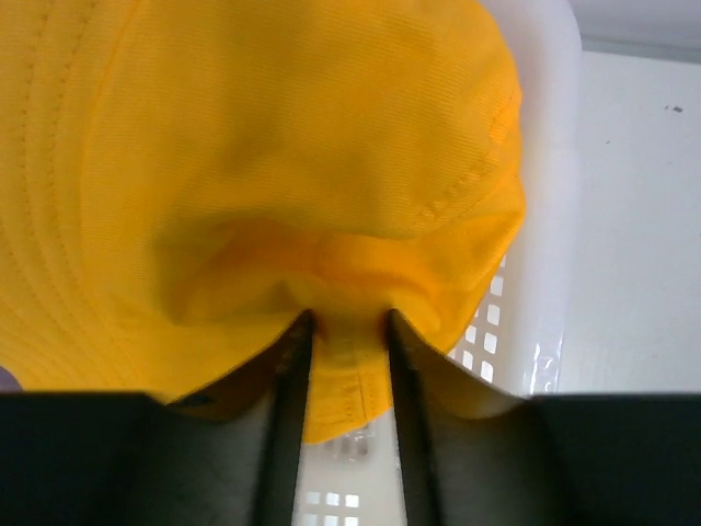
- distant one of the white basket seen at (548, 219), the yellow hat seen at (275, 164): white basket
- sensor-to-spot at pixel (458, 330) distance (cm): 14.8
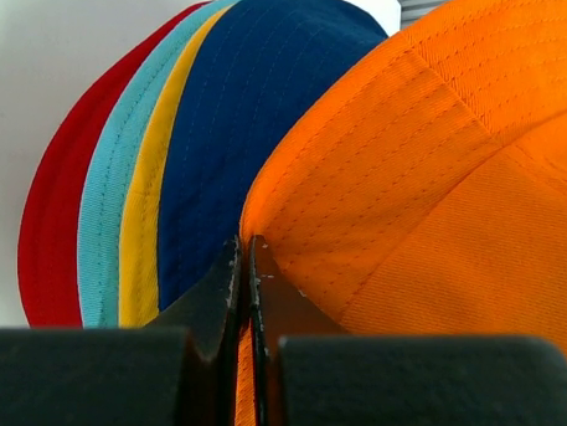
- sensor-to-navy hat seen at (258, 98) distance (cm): 16.3
